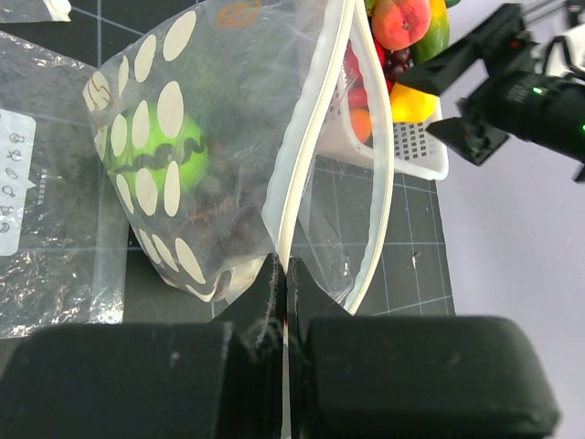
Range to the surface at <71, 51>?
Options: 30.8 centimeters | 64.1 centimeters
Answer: 30.8 centimeters
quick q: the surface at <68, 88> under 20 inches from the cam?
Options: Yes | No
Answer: Yes
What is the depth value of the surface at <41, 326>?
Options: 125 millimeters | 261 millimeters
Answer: 261 millimeters
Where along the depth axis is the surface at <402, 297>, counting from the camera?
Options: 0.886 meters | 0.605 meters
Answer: 0.605 meters
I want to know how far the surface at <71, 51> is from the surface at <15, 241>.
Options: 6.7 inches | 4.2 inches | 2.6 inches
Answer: 6.7 inches
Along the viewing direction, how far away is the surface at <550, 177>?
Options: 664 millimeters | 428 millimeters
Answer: 664 millimeters
